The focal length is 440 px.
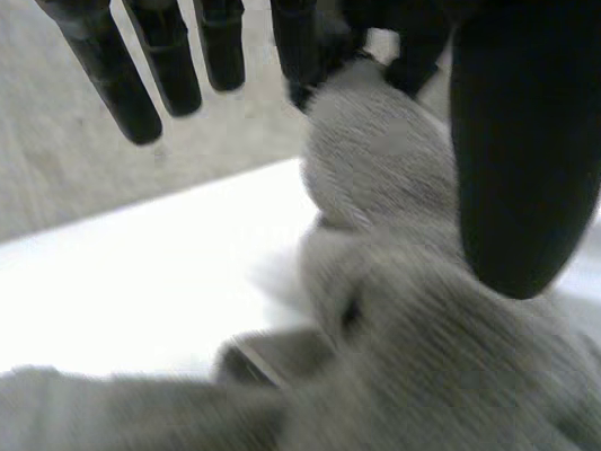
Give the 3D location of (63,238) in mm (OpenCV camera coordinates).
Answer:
(-340, 19, 633)

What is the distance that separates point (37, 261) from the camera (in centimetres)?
55.9

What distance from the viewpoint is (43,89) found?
0.65m

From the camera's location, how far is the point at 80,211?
70.8 centimetres

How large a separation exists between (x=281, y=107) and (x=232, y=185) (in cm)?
22.7

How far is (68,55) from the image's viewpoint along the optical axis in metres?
0.66

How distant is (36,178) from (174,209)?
207 mm

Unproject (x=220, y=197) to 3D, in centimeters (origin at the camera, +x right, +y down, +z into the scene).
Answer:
(-13.2, -4.6, 72.9)

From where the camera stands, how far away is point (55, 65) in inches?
25.63

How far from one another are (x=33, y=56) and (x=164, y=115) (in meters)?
0.21

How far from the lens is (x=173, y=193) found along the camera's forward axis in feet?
2.62

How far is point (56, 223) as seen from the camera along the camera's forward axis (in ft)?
2.26

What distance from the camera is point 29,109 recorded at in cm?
64.0

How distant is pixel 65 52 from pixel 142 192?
0.805 ft

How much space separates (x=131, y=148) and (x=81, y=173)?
0.09 meters

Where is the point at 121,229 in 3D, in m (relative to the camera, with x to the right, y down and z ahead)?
(-0.257, 0.005, 0.634)

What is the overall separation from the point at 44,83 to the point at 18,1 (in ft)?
0.37

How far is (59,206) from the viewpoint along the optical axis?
0.69m
